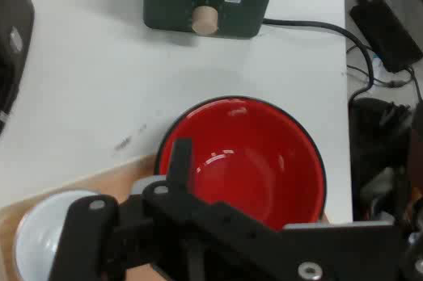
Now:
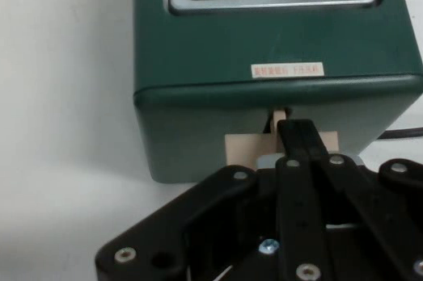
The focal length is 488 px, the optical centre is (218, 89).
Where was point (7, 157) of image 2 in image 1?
[57, 2]
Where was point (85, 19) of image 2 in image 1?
out of view
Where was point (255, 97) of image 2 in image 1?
out of view
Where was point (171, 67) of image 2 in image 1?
out of view
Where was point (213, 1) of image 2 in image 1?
out of view
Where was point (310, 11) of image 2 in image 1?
out of view
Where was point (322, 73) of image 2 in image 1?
out of view
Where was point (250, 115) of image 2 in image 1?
out of view
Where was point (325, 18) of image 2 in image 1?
out of view
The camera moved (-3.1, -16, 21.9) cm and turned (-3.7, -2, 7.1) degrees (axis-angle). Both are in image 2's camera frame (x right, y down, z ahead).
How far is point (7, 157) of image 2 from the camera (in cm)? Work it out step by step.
Same point in image 1: (57, 2)
Lens distortion: small
Without the rotation = (57, 2) rotated by (3.7, 2, -7.1) degrees = (62, -10)
Shift in y = -10 - 157 = -167 px
Pixels from centre = -10 - 89 = -99 px
Depth = (focal length × move down - pixels from centre × move ahead) / shift = (488 × (-16) - (-99) × 21.9) / (-167) = (-7808 - (-2168.1)) / (-167) = -5639.9 / (-167) = 33.8 cm
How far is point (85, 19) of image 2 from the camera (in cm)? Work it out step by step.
Same point in image 1: out of view, so can't triangulate
Estimated depth ≈ 38.7 cm
